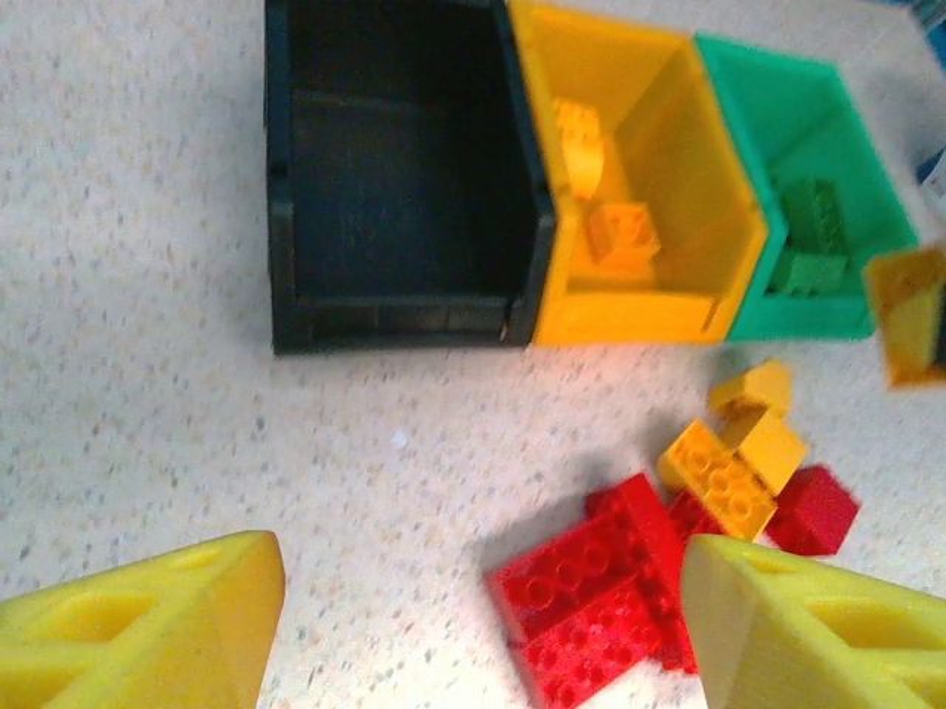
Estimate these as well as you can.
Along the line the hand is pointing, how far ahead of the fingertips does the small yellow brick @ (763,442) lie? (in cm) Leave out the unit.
18.7
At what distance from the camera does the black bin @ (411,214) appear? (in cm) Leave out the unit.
32.1
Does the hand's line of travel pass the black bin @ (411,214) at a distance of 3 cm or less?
no
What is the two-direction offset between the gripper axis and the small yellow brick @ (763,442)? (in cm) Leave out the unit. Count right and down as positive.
15.1, 10.9
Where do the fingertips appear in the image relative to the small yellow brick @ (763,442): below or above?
below
